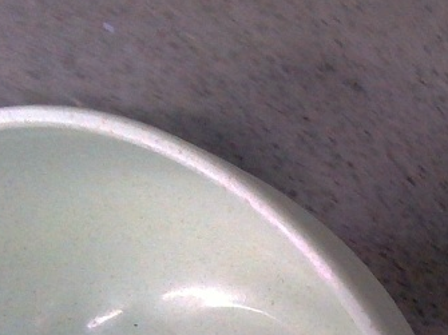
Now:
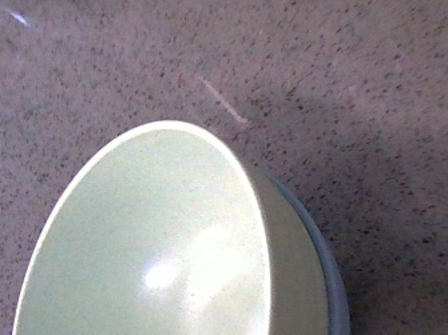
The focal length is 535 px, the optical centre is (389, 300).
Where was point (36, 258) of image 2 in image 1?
out of view
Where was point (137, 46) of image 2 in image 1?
out of view
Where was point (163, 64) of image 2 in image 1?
out of view
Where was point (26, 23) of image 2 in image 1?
out of view
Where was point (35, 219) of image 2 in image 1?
out of view
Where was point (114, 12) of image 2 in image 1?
out of view
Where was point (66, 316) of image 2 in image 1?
out of view
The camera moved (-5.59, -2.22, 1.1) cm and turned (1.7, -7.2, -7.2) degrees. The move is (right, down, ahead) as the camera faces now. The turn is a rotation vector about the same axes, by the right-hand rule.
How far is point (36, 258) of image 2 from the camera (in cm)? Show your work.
Same point in image 1: out of view, so can't triangulate
Depth ≈ 20.6 cm
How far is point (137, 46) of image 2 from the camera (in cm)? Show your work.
Same point in image 1: out of view, so can't triangulate
Depth ≈ 29.9 cm
